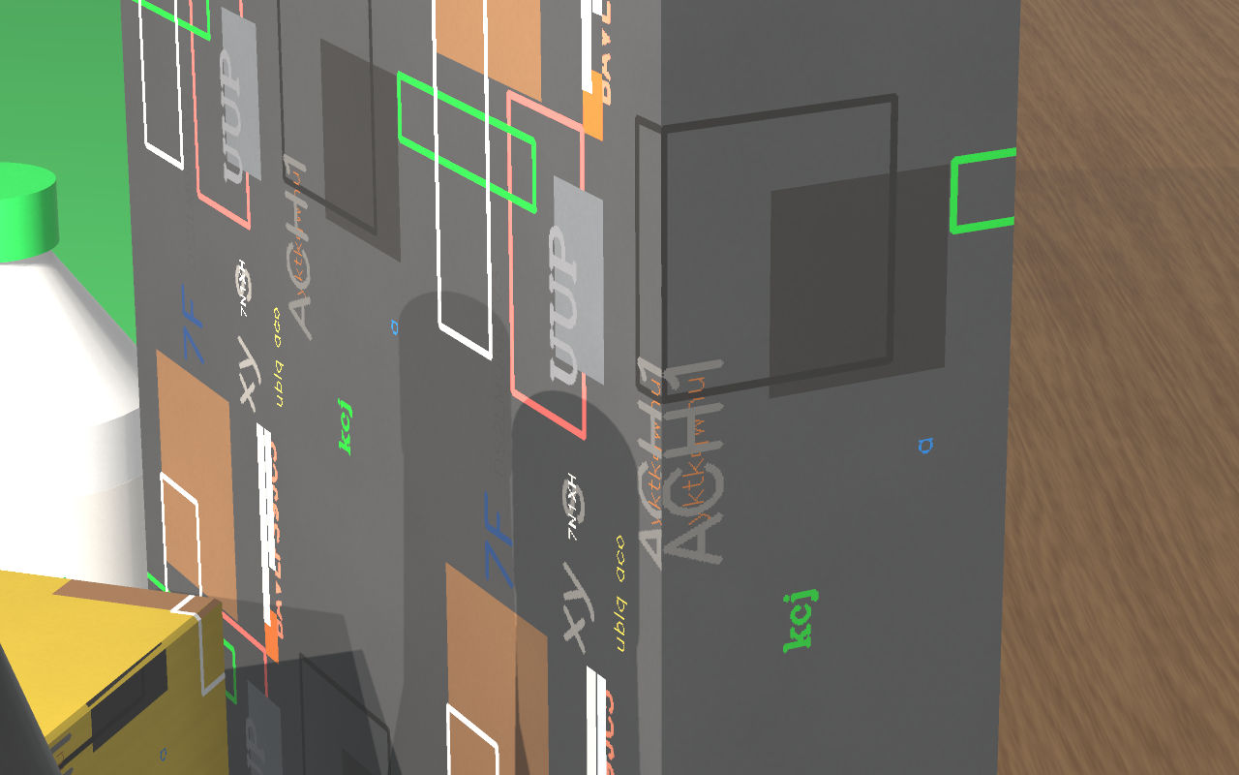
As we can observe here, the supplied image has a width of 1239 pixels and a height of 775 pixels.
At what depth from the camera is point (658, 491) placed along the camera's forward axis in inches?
19.22

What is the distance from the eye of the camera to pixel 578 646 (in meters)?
0.52

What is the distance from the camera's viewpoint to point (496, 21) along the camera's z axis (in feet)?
1.67

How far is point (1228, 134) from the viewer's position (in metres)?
4.07

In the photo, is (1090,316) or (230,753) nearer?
(230,753)

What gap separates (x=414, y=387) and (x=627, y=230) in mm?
79

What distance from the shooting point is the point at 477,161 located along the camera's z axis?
0.52 metres

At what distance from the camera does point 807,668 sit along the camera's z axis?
507mm

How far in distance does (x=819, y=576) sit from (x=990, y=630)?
0.03m

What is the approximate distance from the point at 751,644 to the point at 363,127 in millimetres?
107

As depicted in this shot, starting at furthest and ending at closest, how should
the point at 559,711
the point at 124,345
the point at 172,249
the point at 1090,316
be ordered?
the point at 1090,316 → the point at 124,345 → the point at 172,249 → the point at 559,711

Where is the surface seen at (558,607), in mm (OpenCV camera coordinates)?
(-9, 31, 521)

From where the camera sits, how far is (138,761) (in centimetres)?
54.0

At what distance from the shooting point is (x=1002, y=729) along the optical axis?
8.380ft

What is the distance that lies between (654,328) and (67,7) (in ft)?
3.64

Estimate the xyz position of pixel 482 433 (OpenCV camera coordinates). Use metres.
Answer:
(-0.020, 0.007, 0.535)

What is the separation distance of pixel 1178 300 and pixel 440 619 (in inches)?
117.46

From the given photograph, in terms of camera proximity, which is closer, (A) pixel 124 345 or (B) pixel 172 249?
(B) pixel 172 249

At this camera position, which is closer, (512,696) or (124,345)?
(512,696)

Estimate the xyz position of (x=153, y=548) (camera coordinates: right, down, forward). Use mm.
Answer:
(-83, 29, 669)

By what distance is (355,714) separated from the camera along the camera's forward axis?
1.951ft

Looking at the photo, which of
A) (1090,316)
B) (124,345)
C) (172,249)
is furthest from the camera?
(1090,316)
